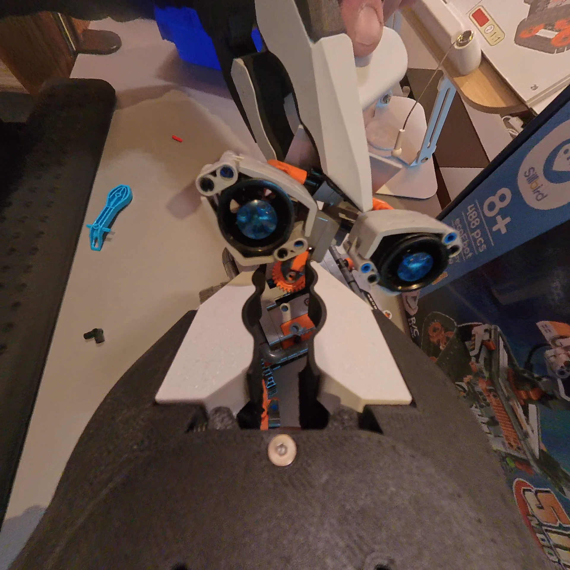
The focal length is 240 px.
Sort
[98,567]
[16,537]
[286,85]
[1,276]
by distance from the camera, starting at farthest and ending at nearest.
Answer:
[1,276] → [16,537] → [286,85] → [98,567]

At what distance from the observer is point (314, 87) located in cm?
9.0

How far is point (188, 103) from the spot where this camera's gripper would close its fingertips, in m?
0.411

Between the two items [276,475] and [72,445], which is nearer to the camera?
[276,475]

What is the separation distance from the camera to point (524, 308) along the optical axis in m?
0.153

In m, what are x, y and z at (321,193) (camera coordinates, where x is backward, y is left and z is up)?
(-0.116, -0.018, 0.044)

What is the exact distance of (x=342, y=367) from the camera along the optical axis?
0.072 metres

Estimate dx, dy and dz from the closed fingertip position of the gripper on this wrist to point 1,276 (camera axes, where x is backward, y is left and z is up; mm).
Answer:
(-105, 306, -6)

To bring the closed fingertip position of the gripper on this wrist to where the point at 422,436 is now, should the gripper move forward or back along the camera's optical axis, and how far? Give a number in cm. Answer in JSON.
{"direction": "back", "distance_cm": 9.7}

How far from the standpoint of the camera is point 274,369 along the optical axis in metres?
0.261

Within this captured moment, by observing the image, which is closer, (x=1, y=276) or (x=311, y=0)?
(x=311, y=0)

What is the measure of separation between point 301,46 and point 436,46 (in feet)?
0.769

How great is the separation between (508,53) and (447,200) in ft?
0.655

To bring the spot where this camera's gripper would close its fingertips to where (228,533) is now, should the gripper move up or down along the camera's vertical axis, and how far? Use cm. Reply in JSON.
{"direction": "down", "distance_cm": 5.6}

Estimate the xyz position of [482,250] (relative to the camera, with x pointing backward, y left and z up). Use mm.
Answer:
(-182, -150, 26)

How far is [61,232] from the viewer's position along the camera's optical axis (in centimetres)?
28.5

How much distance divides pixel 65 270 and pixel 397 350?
358 mm

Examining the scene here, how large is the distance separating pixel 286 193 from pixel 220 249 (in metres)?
0.236

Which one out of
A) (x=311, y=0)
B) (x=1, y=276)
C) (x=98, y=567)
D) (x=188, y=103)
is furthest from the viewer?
(x=188, y=103)

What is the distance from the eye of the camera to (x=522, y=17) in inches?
7.28

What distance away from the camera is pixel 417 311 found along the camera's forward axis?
0.269m

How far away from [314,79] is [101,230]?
0.312 meters

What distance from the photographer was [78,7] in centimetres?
24.2

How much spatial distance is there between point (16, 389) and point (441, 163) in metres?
0.617

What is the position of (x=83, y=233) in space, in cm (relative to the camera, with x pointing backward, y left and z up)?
(-30.4, 25.5, 6.5)

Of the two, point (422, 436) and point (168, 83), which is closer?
point (422, 436)

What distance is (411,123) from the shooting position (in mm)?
413
